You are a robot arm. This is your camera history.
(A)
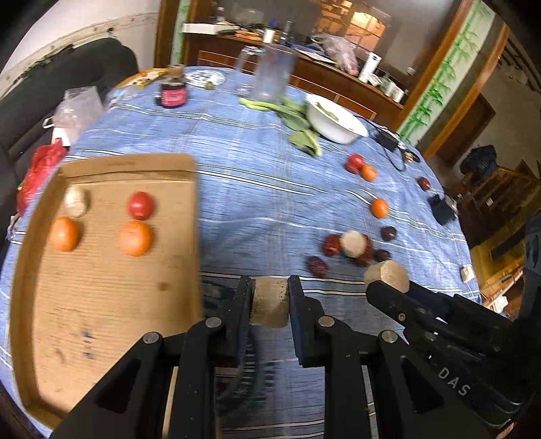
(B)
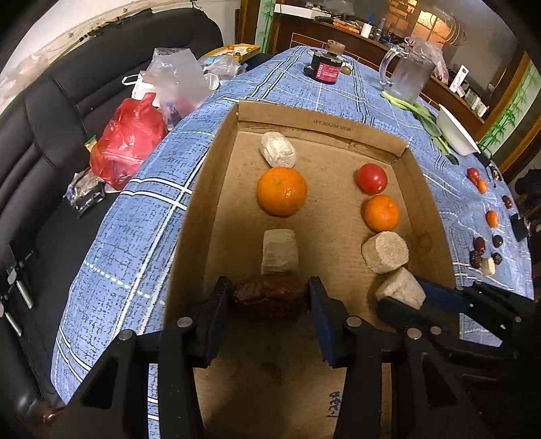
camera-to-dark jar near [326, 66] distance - 11.1 in
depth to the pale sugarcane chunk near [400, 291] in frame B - 4.5 in
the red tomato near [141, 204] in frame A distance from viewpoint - 7.1 in
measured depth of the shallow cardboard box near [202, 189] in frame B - 5.1 in
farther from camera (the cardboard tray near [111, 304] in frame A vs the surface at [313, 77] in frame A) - the surface at [313, 77] in frame A
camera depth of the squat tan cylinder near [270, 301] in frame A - 4.3 in
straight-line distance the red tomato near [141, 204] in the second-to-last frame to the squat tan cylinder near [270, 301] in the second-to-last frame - 6.3 in
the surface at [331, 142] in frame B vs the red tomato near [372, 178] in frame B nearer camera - the red tomato near [372, 178] in frame B
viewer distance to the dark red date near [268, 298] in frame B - 4.2 in
